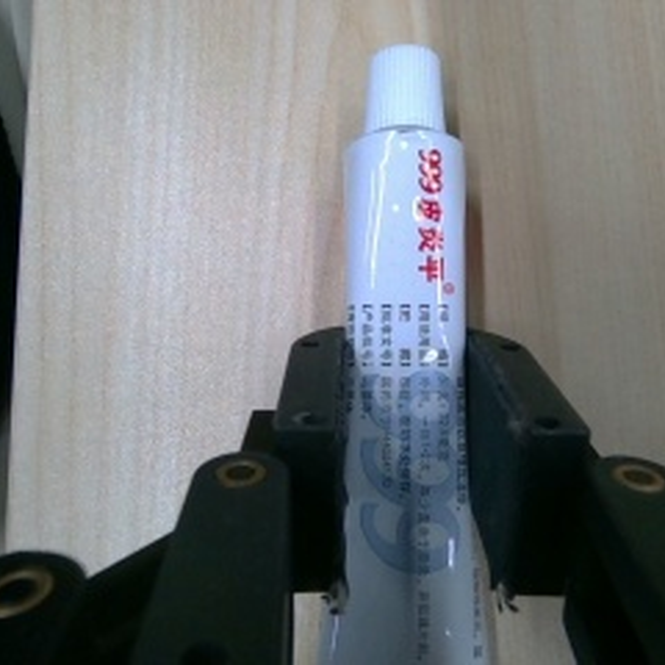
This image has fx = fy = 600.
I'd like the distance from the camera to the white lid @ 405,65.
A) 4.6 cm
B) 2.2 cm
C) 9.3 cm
C
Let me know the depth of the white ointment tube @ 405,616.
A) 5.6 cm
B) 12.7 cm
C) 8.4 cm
C
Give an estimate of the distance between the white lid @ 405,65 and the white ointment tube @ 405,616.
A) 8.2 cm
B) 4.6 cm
A
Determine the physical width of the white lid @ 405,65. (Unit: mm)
11 mm
